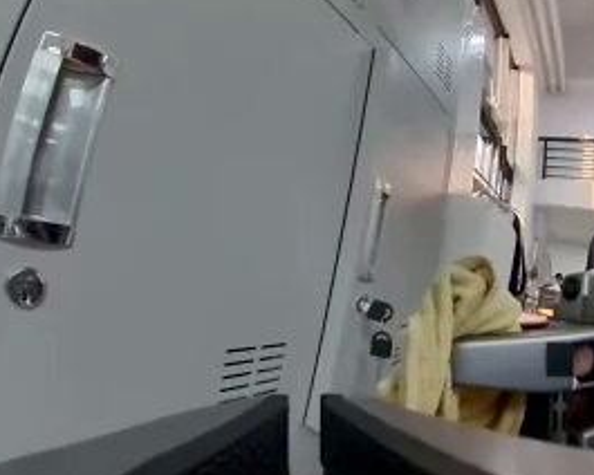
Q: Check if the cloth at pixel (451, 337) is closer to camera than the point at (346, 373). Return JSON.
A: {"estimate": true}
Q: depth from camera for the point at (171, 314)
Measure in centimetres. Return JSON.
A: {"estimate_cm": 21.6}
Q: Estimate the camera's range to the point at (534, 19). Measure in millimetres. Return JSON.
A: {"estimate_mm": 3951}
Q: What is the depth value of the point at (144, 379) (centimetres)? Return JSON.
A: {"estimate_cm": 20.5}
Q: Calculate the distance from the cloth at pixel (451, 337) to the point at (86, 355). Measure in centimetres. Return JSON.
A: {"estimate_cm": 20.6}
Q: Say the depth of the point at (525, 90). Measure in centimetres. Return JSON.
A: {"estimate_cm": 498.3}
